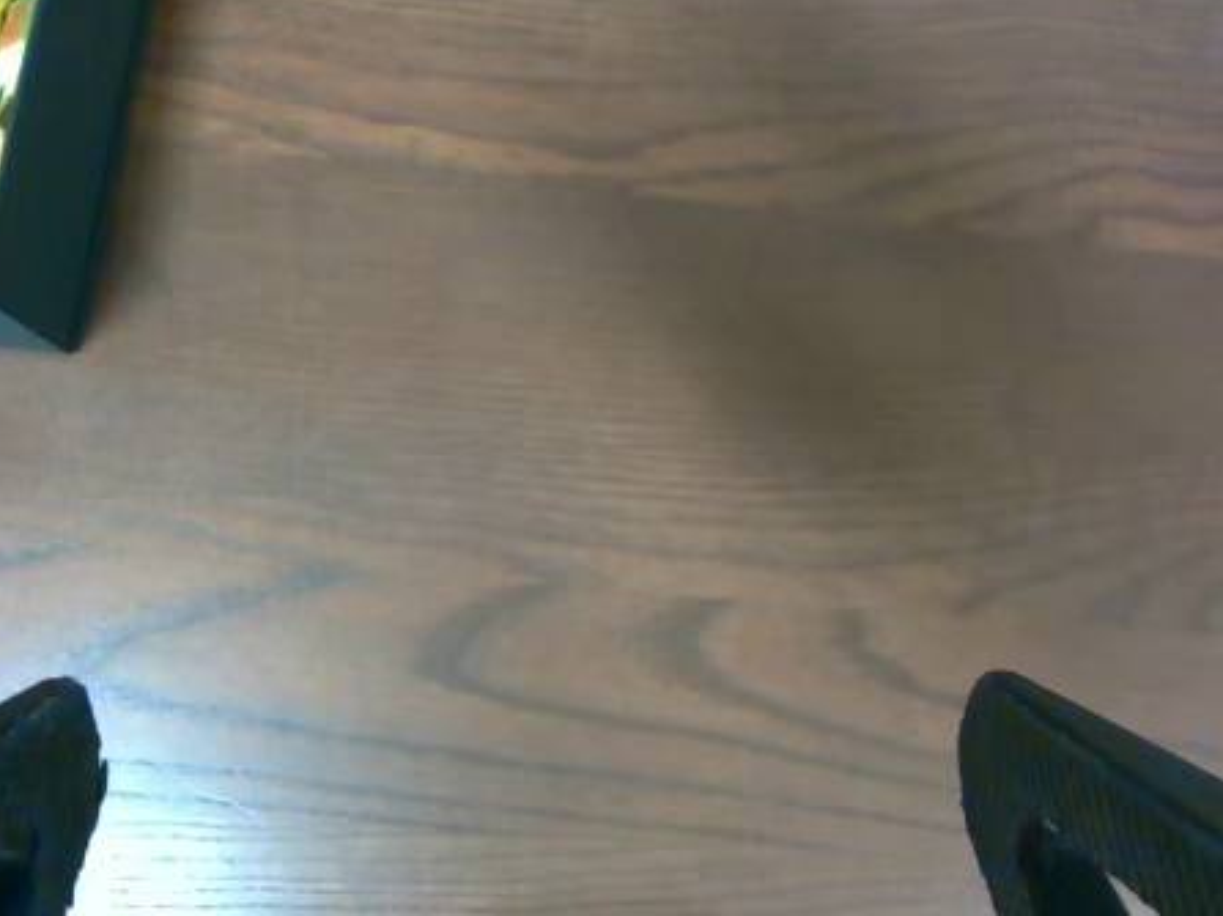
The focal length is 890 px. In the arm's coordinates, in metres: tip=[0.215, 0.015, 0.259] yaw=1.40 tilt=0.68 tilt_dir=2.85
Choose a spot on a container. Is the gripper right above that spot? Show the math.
Container: at (20, 308)
Going straight down, the gripper lands at: (454, 669)
Offset right in the picture ≈ -0.161 m
Offset up in the picture ≈ 0.126 m
Picture right, in the arm's axes = (cos(yaw), sin(yaw)) = (cos(1.40), sin(1.40)) = (0.170, 0.985)
Picture up, in the arm's axes = (-sin(yaw), cos(yaw)) = (-0.985, 0.170)
Move = offset right × picture right + offset up × picture up = -0.161 × (0.170, 0.985) + 0.126 × (-0.985, 0.170) = (-0.151, -0.137) m
Goal = tip + move = (0.215, 0.015) + (-0.151, -0.137) = (0.064, -0.122) m
Length of the move = √((-0.151)² + (-0.137)²) = 0.204 m
Lined up (within 0.02 m)? 0.204 ≥ 0.02, so no
